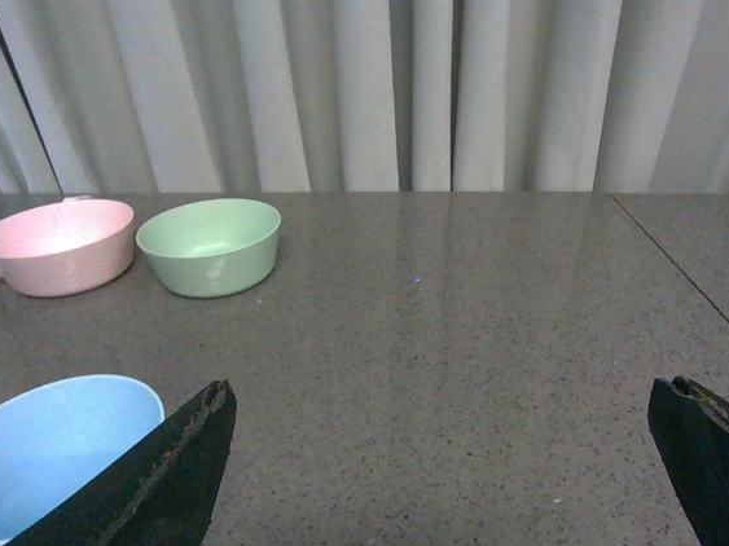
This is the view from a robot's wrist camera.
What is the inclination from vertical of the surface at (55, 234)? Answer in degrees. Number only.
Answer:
28
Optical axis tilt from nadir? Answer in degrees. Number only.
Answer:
61
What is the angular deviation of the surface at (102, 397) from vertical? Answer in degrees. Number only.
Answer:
12
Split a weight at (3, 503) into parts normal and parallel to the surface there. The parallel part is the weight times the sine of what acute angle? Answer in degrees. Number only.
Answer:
81
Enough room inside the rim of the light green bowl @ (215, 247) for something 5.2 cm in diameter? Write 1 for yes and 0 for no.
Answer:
1
